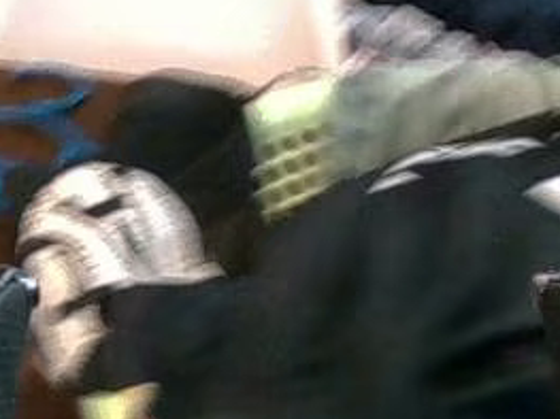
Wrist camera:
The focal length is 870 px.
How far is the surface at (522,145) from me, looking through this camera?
about 12 in
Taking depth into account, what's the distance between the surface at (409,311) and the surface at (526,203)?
about 2 in
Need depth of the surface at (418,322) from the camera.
about 9 in
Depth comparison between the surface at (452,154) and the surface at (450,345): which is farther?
the surface at (452,154)
